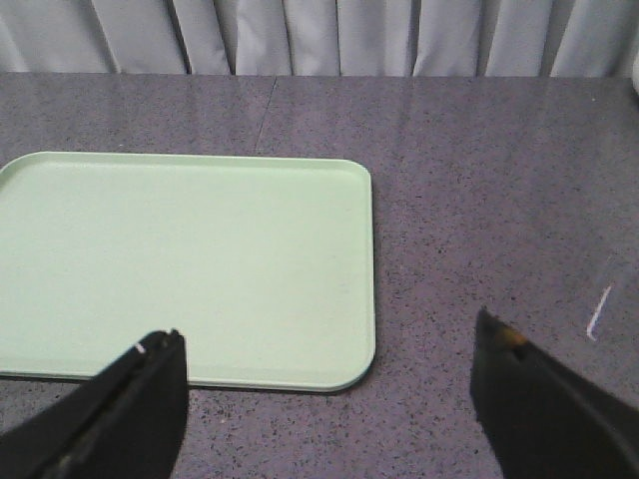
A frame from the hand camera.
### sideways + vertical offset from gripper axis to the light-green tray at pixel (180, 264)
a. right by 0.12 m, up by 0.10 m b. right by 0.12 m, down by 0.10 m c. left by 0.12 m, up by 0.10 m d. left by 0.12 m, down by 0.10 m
d

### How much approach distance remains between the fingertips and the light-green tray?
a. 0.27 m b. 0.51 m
a

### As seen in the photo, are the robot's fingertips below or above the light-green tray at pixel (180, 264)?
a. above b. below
b

